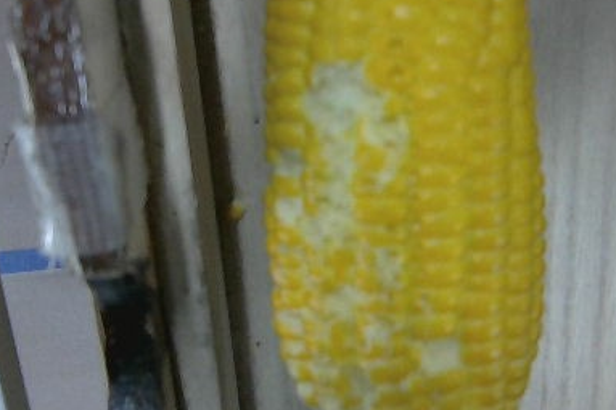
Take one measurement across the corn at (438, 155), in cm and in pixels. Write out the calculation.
Actual size ~ 4.4 cm
Opposite edges: (267, 155), (537, 155)
Apparent size = 537 - 267 = 270 px
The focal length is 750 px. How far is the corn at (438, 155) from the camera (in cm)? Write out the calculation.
Distance from the camera = focal length * actual size / apparent size = 750 * 4.4 / 270 = 12.2 cm
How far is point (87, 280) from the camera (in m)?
0.128
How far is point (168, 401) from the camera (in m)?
0.145
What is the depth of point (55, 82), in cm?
10.5
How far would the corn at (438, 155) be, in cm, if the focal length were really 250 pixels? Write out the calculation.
Distance from the camera = focal length * actual size / apparent size = 250 * 4.4 / 270 = 4.1 cm
